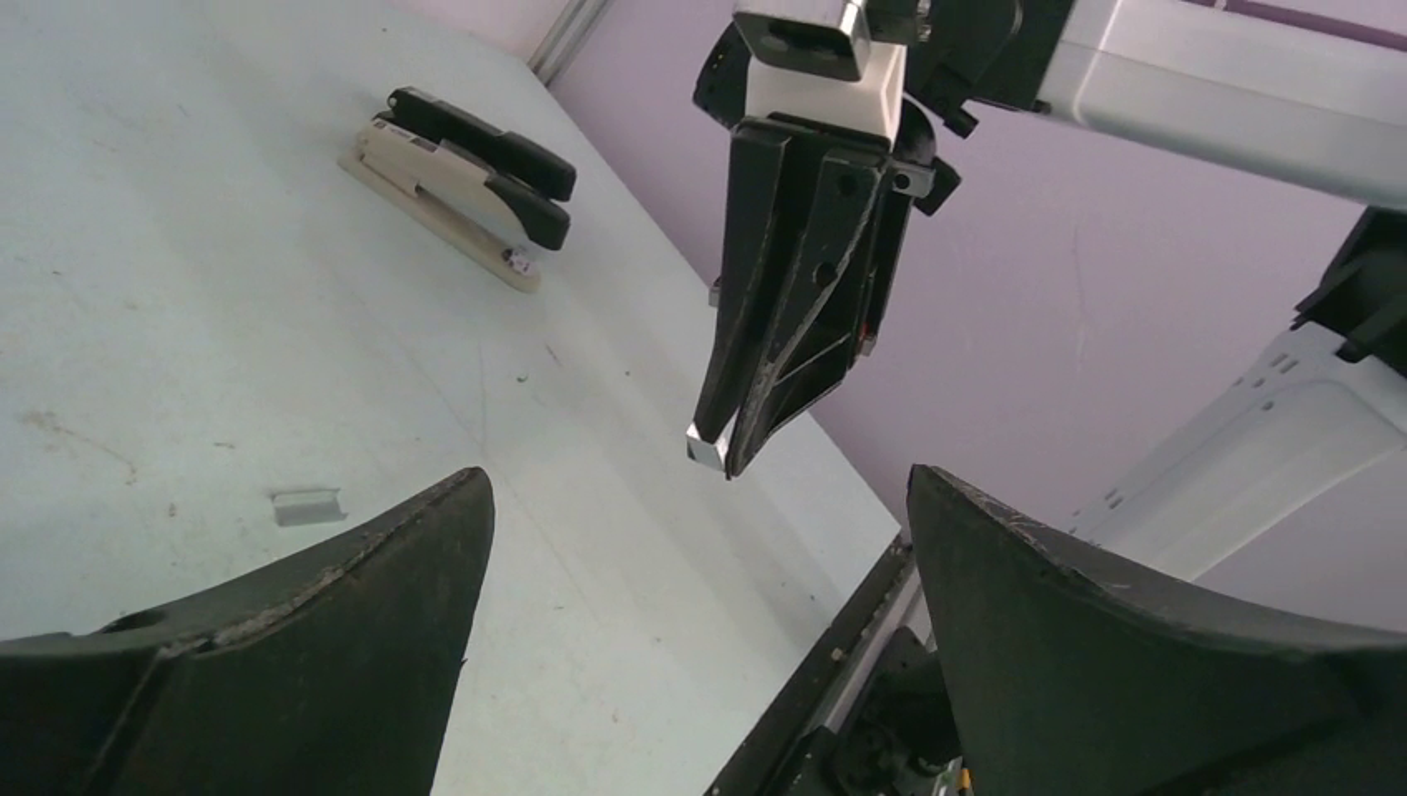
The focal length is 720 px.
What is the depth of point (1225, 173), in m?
0.599
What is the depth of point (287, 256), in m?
0.384
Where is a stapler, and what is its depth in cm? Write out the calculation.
Pixel: (462, 173)
Endpoints: (376, 115), (563, 239)
Apparent size = √((563 - 376)² + (239 - 115)²) = 224 px
Real size ≈ 14.5 cm
Depth = focal length × real size / apparent size = 720 × 14.5 / 224 = 46.6 cm
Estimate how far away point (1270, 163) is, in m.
0.297
